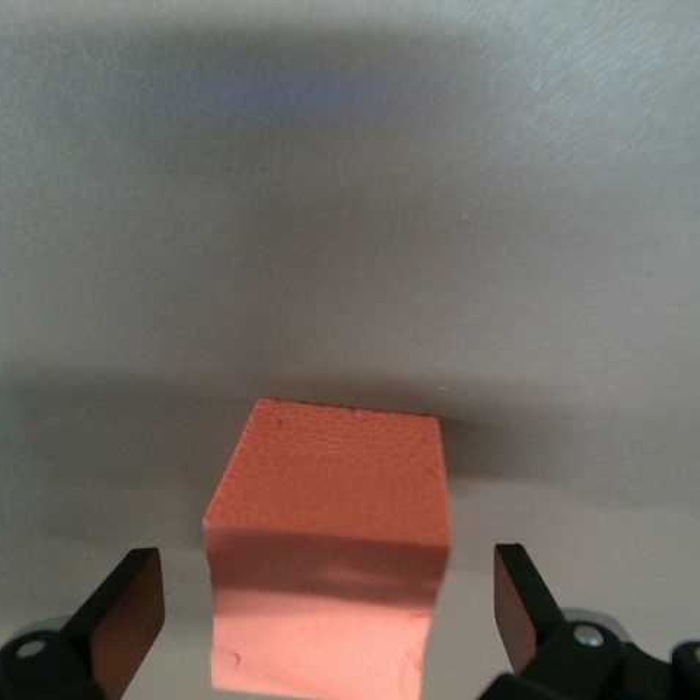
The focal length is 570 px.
The orange block at 328,521: does the gripper go up or down in its camera picture to point straight at it? up
